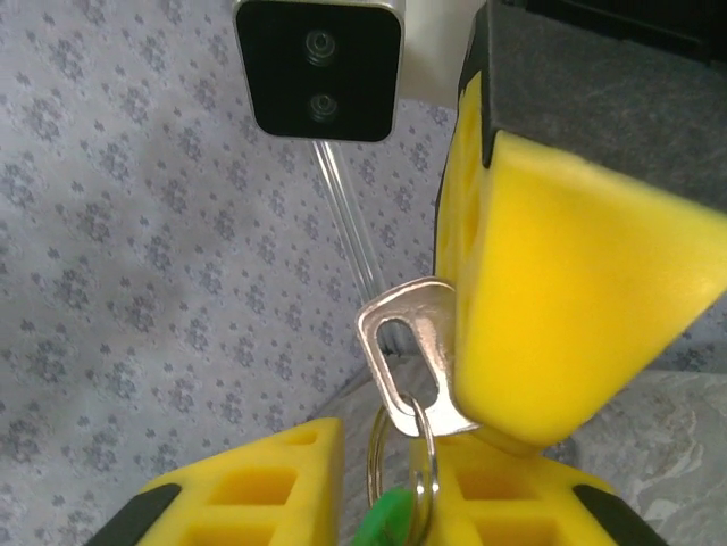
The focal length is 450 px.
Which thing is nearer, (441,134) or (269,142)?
(441,134)

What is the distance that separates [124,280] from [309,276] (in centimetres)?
32.7

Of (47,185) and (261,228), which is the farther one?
(261,228)

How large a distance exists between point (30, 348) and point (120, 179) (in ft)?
0.769

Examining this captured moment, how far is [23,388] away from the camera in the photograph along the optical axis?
492mm

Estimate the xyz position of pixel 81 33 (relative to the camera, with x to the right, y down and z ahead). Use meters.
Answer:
(-0.368, -0.306, 0.563)

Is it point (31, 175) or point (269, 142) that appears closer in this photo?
point (31, 175)

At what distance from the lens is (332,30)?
0.108 m

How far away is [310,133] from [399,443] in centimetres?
58.3

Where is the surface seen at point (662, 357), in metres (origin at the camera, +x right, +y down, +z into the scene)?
(0.443, 0.126, 0.665)

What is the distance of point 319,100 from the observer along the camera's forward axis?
12.3 centimetres

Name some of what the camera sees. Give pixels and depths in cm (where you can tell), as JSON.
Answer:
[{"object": "key", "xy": [429, 346], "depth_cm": 6.9}, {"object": "thin wire keyring", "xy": [428, 454]}]

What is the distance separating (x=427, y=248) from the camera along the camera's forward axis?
2.751ft

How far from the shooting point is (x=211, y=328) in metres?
0.672

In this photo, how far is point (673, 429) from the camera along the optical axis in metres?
0.506

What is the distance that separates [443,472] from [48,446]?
602 mm

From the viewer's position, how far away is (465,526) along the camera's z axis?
2.18 inches

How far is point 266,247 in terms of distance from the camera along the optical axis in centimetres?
76.2
